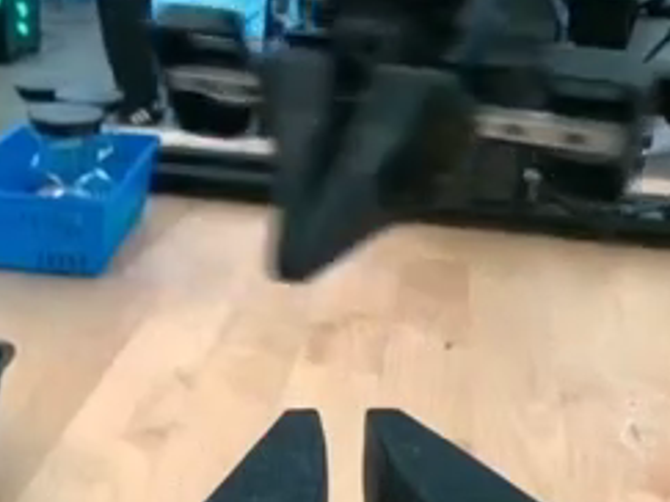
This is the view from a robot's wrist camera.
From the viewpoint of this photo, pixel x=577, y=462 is 17 in away.
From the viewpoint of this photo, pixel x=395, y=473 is 3 in away.
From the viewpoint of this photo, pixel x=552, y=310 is 22 in away.
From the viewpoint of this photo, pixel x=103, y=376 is 18 in away.
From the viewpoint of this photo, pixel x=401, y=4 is 12 in away.
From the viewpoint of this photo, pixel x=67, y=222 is 21 in away.
